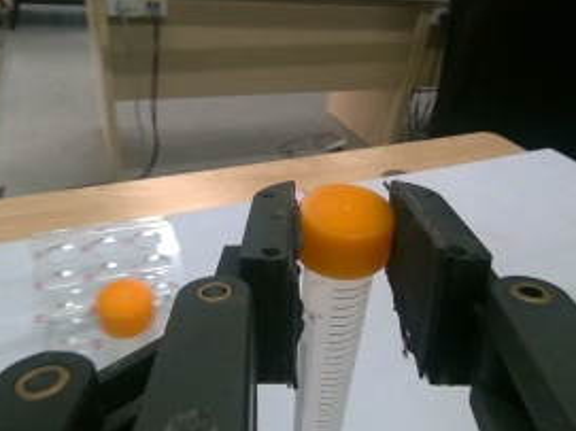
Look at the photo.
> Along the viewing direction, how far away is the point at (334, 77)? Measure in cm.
172.5 centimeters
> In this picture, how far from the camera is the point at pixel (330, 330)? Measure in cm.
10.6 centimeters
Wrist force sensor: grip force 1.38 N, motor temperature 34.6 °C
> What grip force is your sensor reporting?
The grip force is 1.38 N.
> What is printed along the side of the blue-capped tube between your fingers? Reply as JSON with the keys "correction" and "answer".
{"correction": "The cap is orange, not blue", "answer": "graduation marks"}
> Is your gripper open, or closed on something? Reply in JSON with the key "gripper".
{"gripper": "closed on something"}
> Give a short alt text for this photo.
Robot gripper at a capped tube
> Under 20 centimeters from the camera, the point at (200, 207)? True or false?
false
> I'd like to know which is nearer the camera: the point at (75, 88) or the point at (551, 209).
the point at (551, 209)
